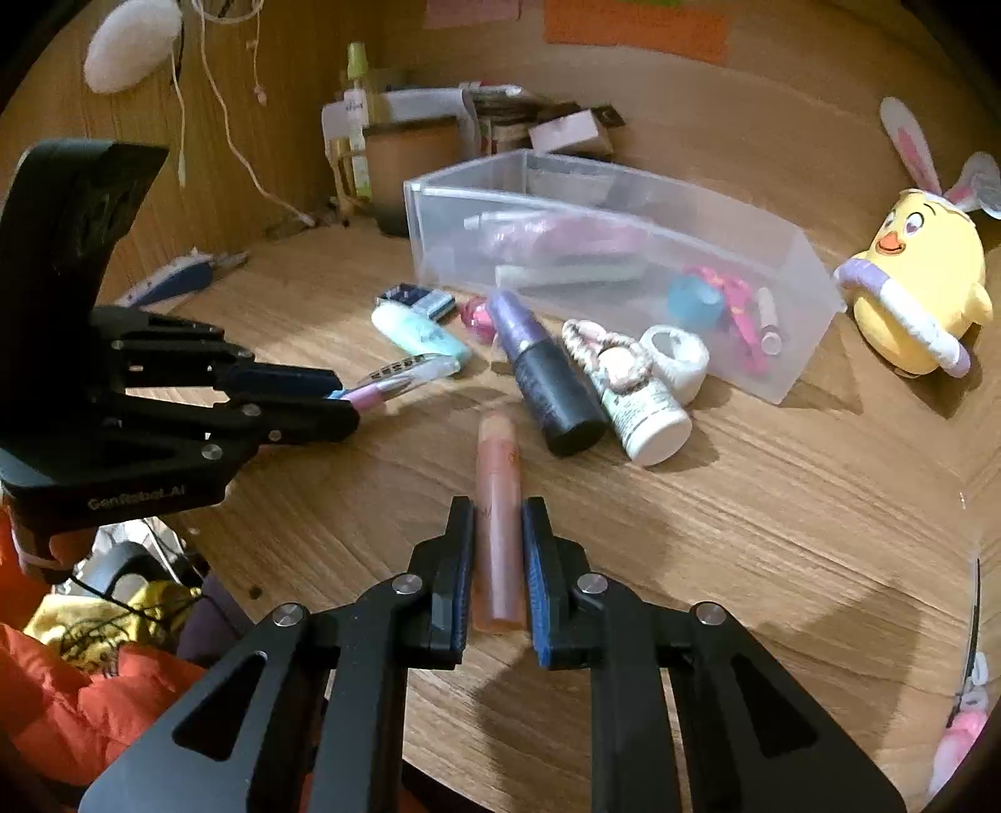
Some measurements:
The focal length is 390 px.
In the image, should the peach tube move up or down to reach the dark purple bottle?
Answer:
Up
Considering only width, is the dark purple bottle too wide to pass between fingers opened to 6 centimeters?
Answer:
No
